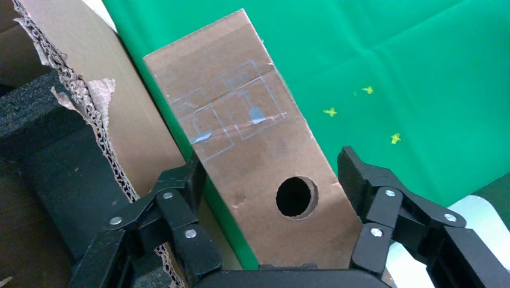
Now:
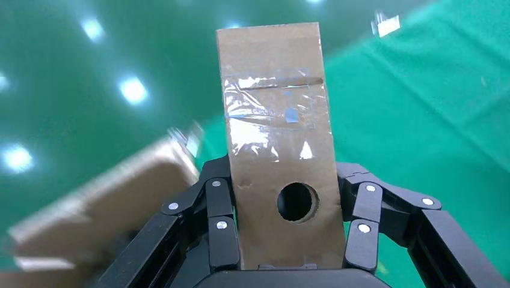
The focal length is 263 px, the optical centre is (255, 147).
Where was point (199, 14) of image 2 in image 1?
out of view
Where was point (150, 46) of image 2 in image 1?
out of view
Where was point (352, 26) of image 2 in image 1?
out of view
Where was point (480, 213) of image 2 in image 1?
[495, 107]
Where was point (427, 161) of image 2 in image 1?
[454, 27]
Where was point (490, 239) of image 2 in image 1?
[493, 140]
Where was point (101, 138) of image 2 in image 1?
out of view
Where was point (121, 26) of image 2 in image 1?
out of view
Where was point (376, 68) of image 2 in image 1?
out of view
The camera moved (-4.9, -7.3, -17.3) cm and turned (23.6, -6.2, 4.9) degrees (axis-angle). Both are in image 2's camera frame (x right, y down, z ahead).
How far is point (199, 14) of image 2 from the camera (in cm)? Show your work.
Same point in image 1: out of view, so can't triangulate
Depth ≈ 72.6 cm
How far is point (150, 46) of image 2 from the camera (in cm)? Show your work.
Same point in image 1: out of view, so can't triangulate
Depth ≈ 69.0 cm
